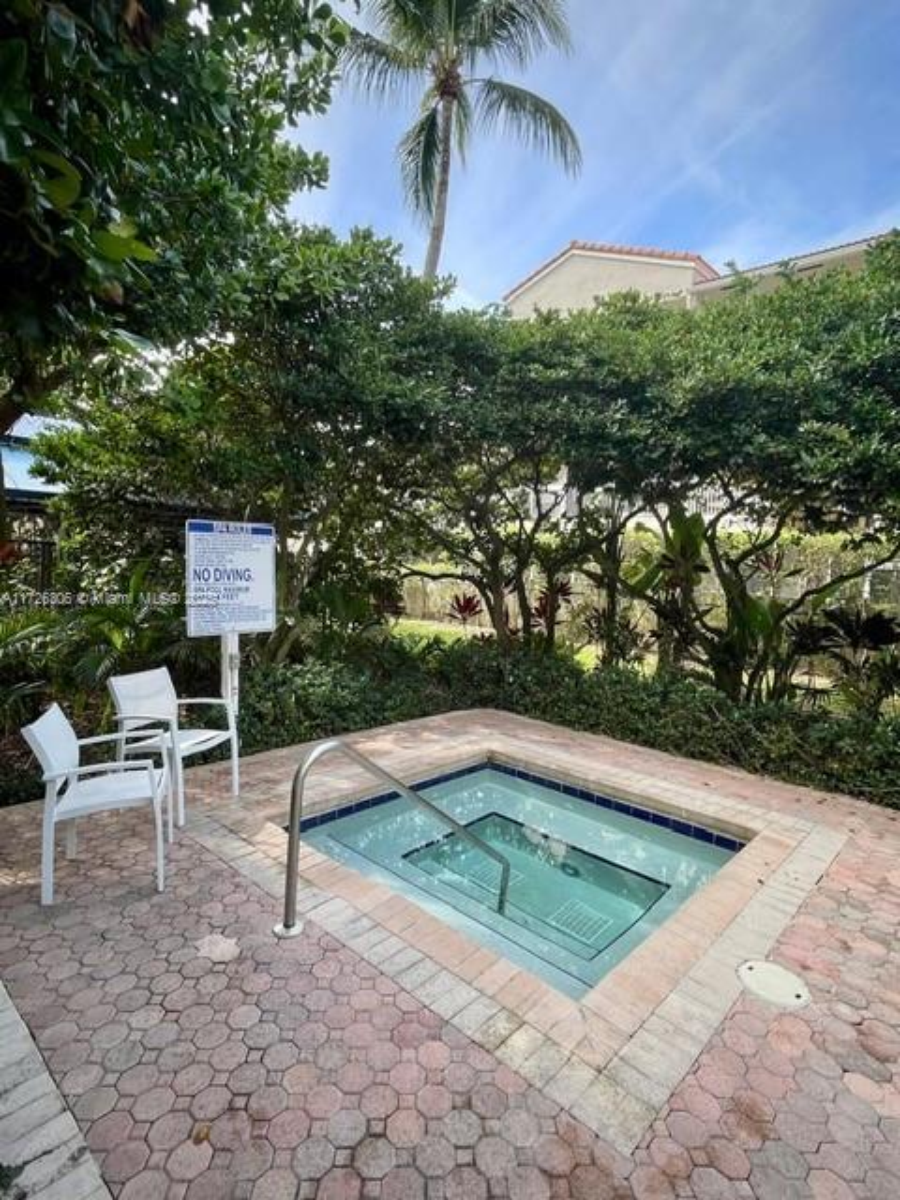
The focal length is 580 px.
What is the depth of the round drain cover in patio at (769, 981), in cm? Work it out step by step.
Edges: (739, 966), (809, 1002)
Actual span ~ 35.2 cm
Span in the image = sqrt((809 - 739)**2 + (1002 - 966)**2) = 79 px
Depth = focal length * actual span / span in the image = 580 * 35.2 / 79 = 258.4 cm
